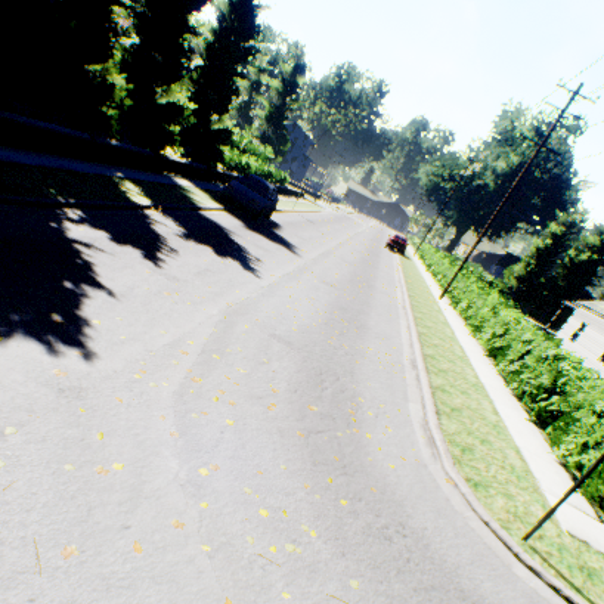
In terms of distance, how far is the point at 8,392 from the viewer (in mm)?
4053

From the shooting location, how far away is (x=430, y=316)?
20.7 m

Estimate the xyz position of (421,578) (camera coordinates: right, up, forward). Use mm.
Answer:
(1190, -2786, 4574)

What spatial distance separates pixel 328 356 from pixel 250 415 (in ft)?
13.0

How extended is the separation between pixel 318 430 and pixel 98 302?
3.68 m

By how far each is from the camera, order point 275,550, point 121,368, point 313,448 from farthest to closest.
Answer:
1. point 313,448
2. point 121,368
3. point 275,550

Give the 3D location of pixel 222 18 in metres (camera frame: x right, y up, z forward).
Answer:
(-4.03, 13.38, 24.43)

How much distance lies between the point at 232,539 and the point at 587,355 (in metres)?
33.2

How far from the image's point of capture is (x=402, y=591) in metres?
4.25

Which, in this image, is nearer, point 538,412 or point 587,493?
point 587,493

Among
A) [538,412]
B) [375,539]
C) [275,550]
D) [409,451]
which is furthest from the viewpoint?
[538,412]

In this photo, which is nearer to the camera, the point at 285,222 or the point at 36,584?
the point at 36,584

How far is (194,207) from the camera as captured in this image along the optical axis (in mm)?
17425

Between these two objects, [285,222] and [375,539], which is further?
[285,222]

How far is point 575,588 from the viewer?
18.9 feet

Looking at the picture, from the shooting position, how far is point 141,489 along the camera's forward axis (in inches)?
148

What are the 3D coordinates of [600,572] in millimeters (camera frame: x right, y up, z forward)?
(4045, -3725, 6493)

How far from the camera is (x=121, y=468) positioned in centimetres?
388

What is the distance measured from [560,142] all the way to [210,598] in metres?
86.0

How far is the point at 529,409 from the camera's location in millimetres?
13946

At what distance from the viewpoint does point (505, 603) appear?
4.89m

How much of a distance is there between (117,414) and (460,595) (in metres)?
3.94

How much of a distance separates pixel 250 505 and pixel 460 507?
3480mm
